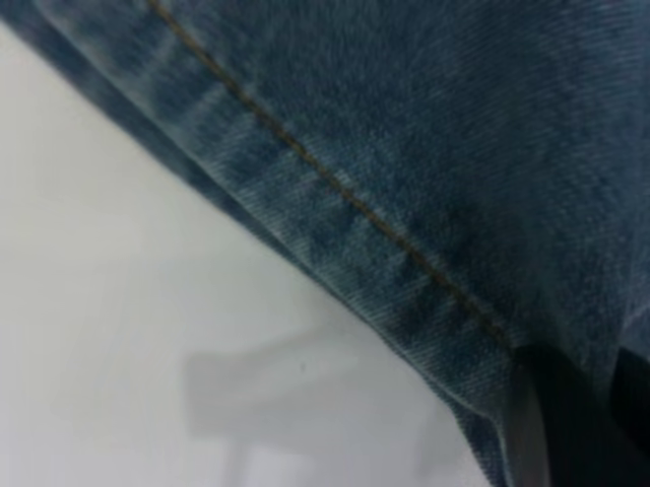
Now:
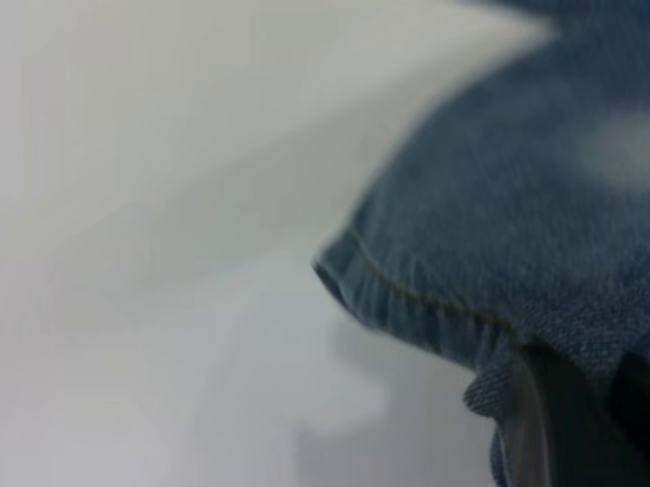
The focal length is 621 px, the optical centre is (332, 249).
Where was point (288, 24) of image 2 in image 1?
out of view
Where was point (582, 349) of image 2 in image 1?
on the gripper
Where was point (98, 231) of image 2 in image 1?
out of view
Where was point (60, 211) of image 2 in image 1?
out of view
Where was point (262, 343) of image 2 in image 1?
out of view
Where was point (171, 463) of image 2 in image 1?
out of view
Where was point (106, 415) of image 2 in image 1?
out of view
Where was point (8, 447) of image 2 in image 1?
out of view
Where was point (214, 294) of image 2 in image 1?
out of view
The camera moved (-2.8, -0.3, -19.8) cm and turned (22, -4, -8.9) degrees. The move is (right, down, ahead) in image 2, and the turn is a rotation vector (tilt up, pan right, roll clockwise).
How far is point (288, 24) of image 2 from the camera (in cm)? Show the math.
Match in image 1: out of view, so can't triangulate
Depth ≈ 32.0 cm
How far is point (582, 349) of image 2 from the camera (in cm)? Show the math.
Match in image 1: it moves with the camera, so can't triangulate
Depth ≈ 11.7 cm
